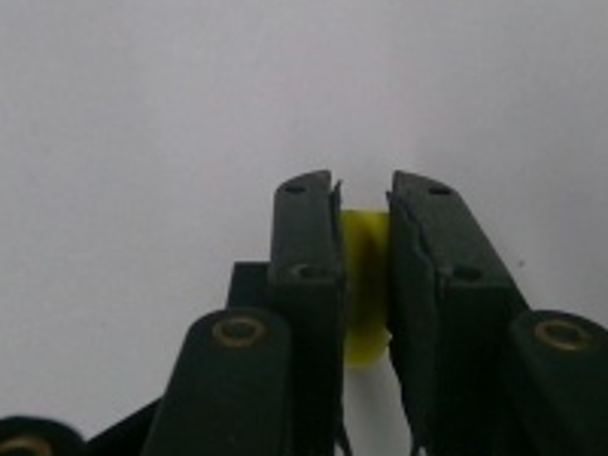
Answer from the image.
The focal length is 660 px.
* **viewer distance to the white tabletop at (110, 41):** 5 inches
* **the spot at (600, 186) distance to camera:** 5 inches
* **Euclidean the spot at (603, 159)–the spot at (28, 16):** 5 inches
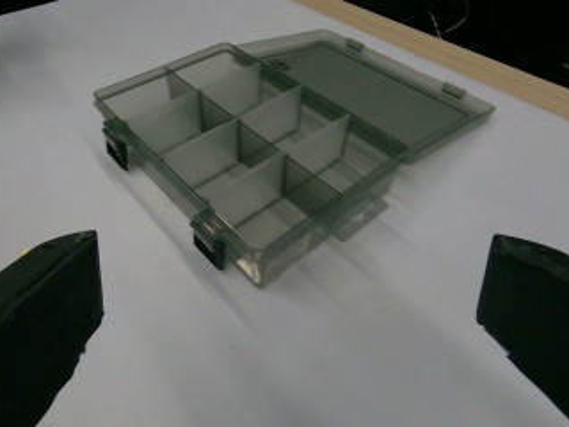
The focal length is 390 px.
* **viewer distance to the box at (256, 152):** 11 inches
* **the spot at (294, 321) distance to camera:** 9 inches
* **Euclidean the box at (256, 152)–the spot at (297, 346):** 5 inches
